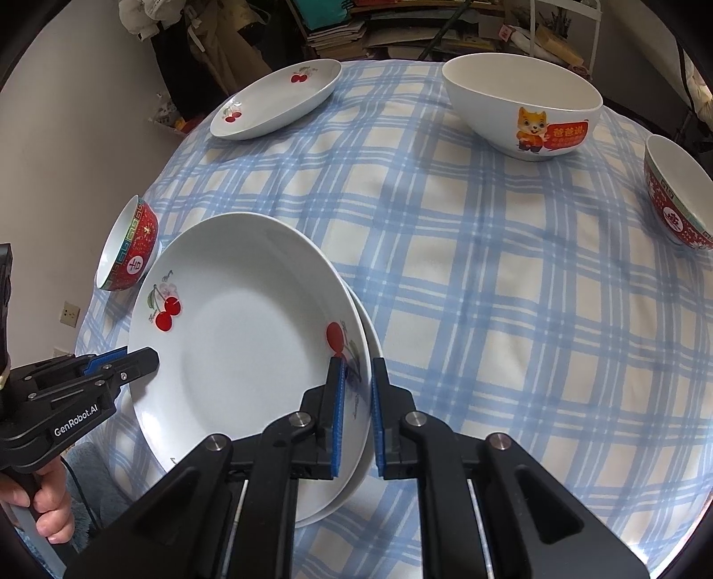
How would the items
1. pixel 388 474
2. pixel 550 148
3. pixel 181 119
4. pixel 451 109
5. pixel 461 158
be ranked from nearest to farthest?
1. pixel 388 474
2. pixel 550 148
3. pixel 461 158
4. pixel 451 109
5. pixel 181 119

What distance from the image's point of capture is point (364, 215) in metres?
0.18

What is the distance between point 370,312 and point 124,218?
32.1 centimetres

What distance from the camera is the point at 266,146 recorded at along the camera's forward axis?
25.0 cm

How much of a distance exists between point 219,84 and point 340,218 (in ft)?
3.35

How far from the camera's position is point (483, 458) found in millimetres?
63

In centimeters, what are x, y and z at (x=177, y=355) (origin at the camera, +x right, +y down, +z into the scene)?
(-13.2, 4.5, 17.0)

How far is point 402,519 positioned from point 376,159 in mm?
244

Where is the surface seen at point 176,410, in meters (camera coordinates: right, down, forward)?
(-0.131, 0.084, 0.158)

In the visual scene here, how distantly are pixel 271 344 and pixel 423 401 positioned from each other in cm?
9.2

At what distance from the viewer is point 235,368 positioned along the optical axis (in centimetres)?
15.8

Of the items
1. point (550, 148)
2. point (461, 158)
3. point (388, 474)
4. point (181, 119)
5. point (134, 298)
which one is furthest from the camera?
point (181, 119)

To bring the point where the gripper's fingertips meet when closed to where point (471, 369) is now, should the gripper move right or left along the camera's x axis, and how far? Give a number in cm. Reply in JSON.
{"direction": "right", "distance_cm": 6.2}

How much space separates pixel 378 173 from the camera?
7.32 inches

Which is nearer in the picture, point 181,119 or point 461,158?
point 461,158

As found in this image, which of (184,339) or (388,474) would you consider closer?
(388,474)

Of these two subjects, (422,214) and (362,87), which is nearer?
(422,214)

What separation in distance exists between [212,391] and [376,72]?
377 millimetres

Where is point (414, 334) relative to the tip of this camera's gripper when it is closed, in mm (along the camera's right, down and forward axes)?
(32, -15, 23)

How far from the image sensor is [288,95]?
11.78 inches

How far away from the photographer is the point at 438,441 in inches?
2.63

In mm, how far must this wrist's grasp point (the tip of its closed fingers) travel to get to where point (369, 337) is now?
20

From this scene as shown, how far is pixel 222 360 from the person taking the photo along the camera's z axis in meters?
0.16

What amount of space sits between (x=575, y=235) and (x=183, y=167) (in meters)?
0.44

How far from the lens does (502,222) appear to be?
0.503ft

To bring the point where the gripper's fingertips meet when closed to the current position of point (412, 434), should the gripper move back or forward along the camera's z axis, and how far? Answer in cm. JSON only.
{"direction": "back", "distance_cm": 5.7}

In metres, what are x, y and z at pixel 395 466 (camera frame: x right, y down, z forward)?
(0.011, 0.047, 0.064)
